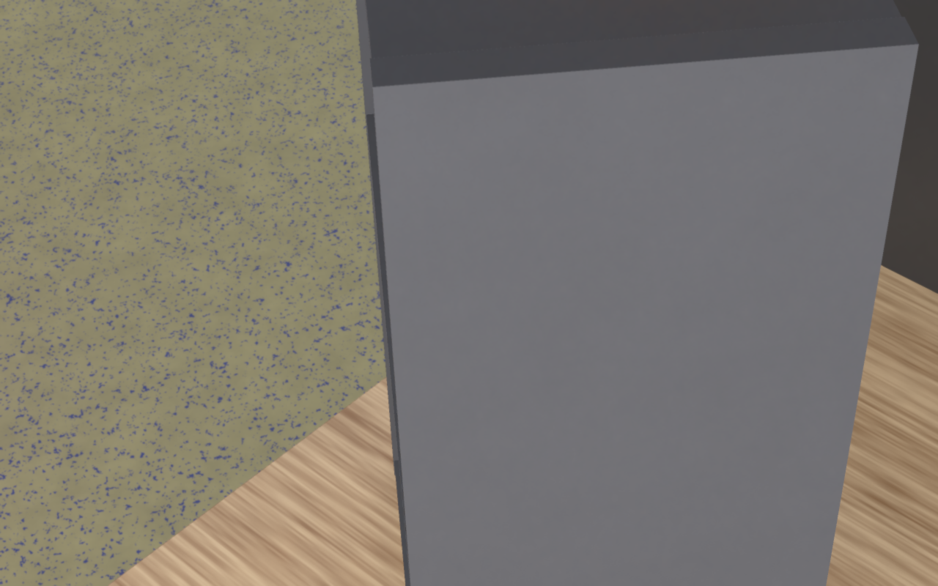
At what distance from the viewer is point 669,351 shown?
0.56 metres

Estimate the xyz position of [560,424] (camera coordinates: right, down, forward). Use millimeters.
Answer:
(30, 43, 574)

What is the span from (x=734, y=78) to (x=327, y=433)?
68.5cm

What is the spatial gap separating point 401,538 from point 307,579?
0.200 ft

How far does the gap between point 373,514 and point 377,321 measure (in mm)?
1464

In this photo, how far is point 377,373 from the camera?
2.46 metres

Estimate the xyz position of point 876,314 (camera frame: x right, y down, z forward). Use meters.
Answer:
(0.279, 0.015, 1.206)

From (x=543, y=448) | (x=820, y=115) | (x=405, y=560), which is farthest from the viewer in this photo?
(x=405, y=560)

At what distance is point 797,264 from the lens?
1.763 feet

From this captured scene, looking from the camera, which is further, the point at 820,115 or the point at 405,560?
the point at 405,560

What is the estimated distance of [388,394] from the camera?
105.9 centimetres

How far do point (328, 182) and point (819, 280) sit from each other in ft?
7.46

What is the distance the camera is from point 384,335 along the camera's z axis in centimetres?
102.6

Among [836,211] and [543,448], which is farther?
[543,448]

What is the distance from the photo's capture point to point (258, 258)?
2654mm

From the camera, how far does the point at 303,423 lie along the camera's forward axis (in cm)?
239.3

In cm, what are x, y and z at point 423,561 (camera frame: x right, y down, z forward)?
(-1.6, 9.3, 61.3)

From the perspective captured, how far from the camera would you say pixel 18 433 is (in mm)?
2394

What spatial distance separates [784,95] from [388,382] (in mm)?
585

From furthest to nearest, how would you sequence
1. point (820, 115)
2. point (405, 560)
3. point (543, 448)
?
point (405, 560) > point (543, 448) > point (820, 115)

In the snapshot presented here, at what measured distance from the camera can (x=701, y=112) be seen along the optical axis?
1.625 ft

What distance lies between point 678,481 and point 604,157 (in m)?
0.14
